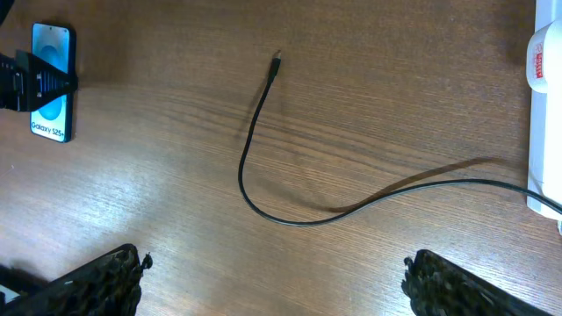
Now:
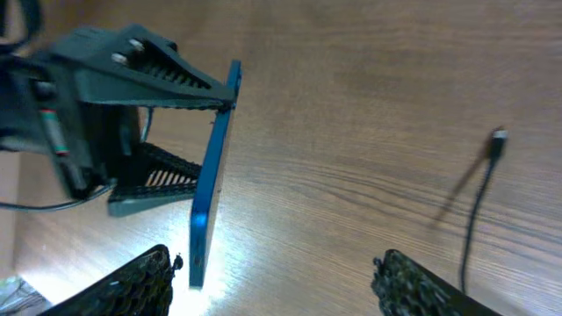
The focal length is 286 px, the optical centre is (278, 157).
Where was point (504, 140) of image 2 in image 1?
[281, 61]
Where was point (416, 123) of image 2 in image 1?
[224, 49]
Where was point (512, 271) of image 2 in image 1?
[287, 165]
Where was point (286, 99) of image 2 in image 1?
[125, 30]
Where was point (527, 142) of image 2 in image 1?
[295, 62]
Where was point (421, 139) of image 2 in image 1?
[228, 62]
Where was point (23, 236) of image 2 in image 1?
out of view
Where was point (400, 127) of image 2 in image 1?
[213, 53]
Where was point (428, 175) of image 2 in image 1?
[233, 93]
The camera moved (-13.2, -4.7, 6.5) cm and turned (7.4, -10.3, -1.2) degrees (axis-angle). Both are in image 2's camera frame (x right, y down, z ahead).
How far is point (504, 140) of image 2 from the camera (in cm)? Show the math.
Match in image 1: (281, 61)
Lens distortion: small
Without the rotation = (281, 61) rotated by (-7.4, 10.3, 1.2) degrees = (334, 100)
Shift in x = 334 - 504 = -170 px
Pixels from centre = 334 - 278 = 56 px
Depth = (focal length · move right - pixels from centre · move ahead) / shift = (286 · (-13.2) - 56 · 6.5) / (-170) = (-3775.2 - 364) / (-170) = -4139.2 / (-170) = 24.3 cm
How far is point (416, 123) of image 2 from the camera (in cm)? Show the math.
Match in image 1: (224, 49)
Lens distortion: small
Without the rotation = (224, 49) rotated by (-7.4, 10.3, 1.2) degrees = (279, 90)
Shift in x = 279 - 416 = -137 px
Pixels from centre = 279 - 278 = 1 px
Depth = (focal length · move right - pixels from centre · move ahead) / shift = (286 · (-13.2) - 1 · 6.5) / (-137) = (-3775.2 - 6.5) / (-137) = -3781.7 / (-137) = 27.6 cm
